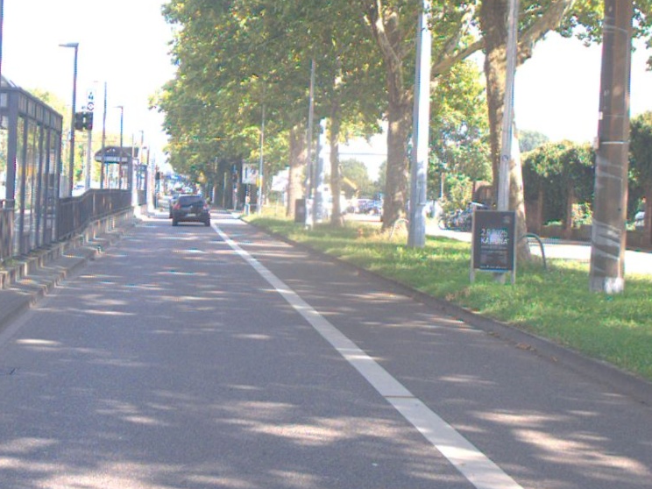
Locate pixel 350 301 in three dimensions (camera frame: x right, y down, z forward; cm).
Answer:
(35, 79, 2106)

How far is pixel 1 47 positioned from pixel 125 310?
4.57 metres

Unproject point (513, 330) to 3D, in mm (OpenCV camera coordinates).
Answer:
(2024, 894, 15837)

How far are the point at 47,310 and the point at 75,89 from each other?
17.7m

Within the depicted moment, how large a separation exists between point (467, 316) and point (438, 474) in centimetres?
1013

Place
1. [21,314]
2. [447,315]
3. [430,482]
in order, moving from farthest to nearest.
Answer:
[447,315], [21,314], [430,482]

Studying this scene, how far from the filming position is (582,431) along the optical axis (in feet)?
31.4

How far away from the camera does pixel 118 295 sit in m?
21.0

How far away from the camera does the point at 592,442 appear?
923cm

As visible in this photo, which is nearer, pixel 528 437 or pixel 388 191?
pixel 528 437

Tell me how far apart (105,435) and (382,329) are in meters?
8.07

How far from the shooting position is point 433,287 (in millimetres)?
21675

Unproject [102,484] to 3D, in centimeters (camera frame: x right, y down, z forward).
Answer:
(-119, 122, 753)

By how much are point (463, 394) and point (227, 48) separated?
49069 millimetres

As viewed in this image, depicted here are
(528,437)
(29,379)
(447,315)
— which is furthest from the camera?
(447,315)

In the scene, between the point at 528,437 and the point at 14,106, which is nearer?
the point at 528,437

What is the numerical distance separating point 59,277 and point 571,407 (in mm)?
13808

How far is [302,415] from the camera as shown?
985cm

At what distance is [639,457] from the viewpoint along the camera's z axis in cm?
895

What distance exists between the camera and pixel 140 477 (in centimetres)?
774

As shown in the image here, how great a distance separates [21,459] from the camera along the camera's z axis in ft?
26.6

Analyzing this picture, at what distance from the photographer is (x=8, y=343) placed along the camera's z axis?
14.3 metres

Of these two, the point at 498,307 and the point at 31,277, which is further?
the point at 31,277
